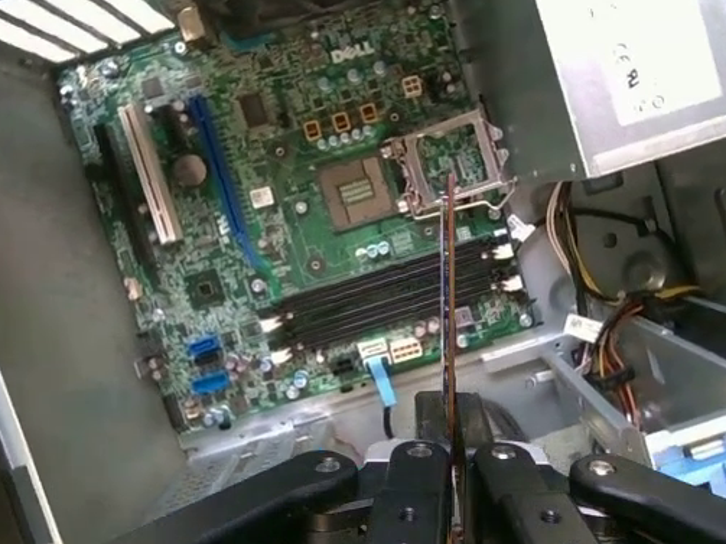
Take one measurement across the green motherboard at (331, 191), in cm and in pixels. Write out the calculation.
Real size ≈ 24.3 cm
Edge pixels: (116, 254), (492, 145)
Size in pixels = √((492 − 116)² + (254 − 145)²) = 391 px
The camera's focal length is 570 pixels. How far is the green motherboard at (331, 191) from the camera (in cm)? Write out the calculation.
Depth = focal length × real size ÷ size in pixels = 570 × 24.3 ÷ 391 = 35.4 cm
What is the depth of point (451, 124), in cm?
34.3
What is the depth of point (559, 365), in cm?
33.0
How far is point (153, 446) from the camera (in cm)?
34.0
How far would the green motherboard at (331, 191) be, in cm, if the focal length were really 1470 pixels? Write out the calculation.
Depth = focal length × real size ÷ size in pixels = 1470 × 24.3 ÷ 391 = 91.4 cm
